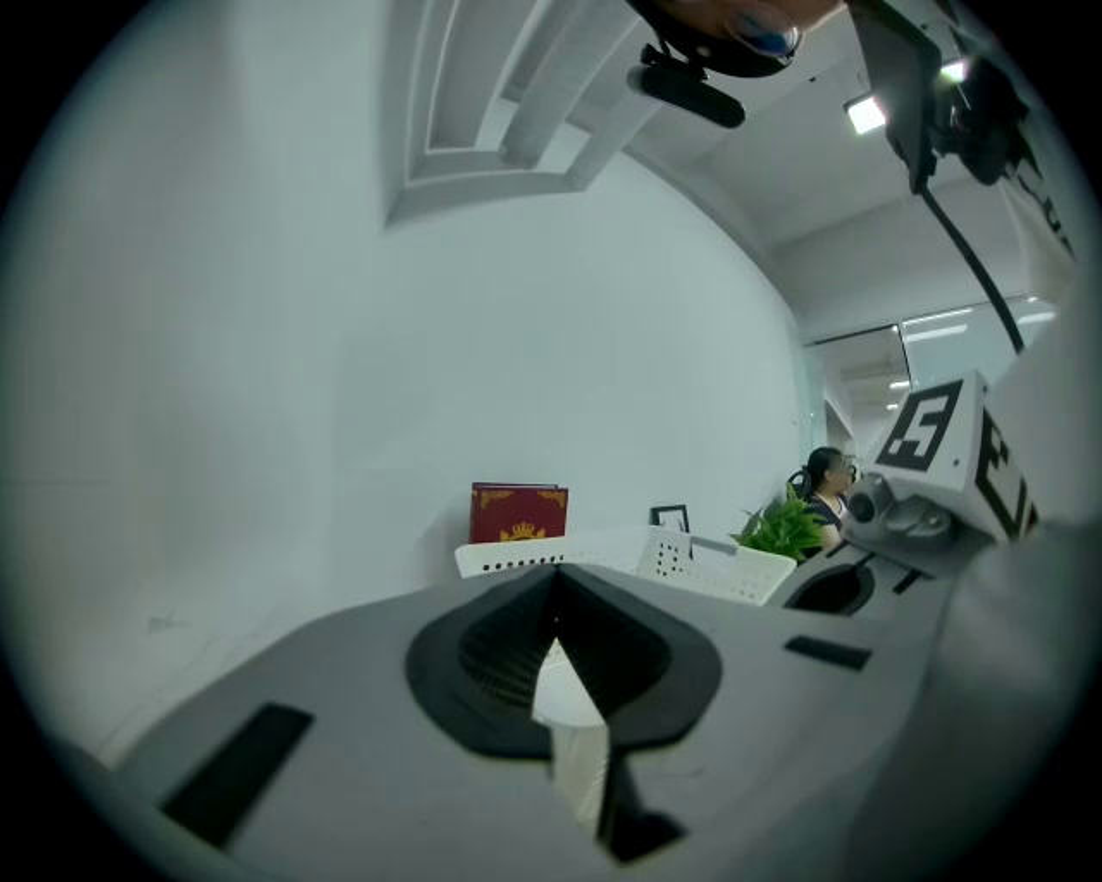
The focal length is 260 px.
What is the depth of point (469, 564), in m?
0.287
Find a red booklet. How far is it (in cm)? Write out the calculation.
Position in the image: (507, 512)
Edges: (472, 512), (565, 512)
Size in the image = 565 − 472 = 93 px
Actual size ≈ 16.9 cm
Depth = focal length × actual size ÷ size in the image = 260 × 16.9 ÷ 93 = 47.2 cm
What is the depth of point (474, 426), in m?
0.533
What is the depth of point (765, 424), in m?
1.121
